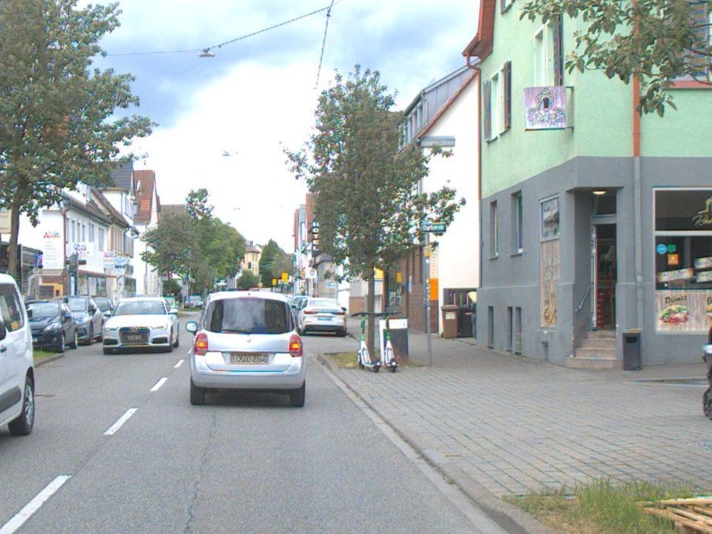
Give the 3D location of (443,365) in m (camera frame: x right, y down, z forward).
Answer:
(1.85, 1.99, 25.71)

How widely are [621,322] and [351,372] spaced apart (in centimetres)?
538

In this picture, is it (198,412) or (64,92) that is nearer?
(198,412)

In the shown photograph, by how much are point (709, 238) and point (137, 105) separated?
1413cm

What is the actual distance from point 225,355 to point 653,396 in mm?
6484

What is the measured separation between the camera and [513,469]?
1088 cm

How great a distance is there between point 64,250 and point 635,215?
1563 inches

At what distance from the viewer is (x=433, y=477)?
10562mm

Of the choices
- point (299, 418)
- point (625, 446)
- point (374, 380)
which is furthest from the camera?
point (374, 380)

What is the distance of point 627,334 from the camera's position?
23.9 metres

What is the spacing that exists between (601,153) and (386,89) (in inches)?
213

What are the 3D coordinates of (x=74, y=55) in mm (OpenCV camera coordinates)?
(-6569, -4713, 27578)

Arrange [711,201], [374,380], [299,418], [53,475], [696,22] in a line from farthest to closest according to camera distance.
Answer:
[711,201] → [374,380] → [299,418] → [53,475] → [696,22]

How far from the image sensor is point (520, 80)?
29411 millimetres

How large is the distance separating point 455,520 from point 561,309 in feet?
56.4

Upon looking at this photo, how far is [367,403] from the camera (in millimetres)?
17854

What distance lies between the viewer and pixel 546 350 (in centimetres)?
2671

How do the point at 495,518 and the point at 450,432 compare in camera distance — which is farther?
the point at 450,432

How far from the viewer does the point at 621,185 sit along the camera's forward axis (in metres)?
24.3

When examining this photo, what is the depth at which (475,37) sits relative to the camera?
32536mm

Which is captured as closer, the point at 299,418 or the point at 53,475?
the point at 53,475

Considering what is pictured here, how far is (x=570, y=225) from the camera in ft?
82.1

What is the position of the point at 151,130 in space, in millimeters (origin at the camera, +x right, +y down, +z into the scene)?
(-4948, -3162, 28734)
